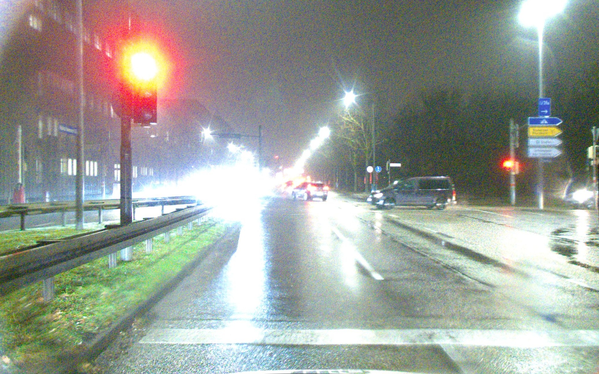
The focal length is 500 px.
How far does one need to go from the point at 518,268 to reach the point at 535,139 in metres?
19.0

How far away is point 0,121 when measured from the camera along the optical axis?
1640 inches

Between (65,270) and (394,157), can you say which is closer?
(65,270)

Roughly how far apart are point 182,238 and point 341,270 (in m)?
4.32

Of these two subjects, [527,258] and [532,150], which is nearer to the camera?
[527,258]

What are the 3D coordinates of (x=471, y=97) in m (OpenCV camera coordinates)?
(18.29, -9.07, 55.15)

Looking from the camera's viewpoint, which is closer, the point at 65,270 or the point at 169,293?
the point at 65,270

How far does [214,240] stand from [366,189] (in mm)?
41901

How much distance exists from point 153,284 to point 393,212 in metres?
18.5

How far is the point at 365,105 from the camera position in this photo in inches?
2212

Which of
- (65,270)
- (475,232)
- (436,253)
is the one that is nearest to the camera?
(65,270)

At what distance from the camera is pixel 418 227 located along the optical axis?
17.2 m

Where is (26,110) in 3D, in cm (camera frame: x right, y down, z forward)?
(-2502, -635, 4542)

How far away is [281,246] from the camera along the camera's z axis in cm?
1219

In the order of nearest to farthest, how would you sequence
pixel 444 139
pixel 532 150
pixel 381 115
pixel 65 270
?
pixel 65 270 < pixel 532 150 < pixel 381 115 < pixel 444 139

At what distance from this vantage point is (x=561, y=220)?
1966 cm

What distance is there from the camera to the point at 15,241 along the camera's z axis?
1088 cm

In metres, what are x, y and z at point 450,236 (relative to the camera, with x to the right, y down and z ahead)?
(4.20, 1.43, 14.46)

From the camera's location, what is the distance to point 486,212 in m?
24.2

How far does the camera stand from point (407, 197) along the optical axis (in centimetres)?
2748

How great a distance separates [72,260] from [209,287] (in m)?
2.69

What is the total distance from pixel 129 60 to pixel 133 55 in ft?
0.37

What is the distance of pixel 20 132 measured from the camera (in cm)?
3691
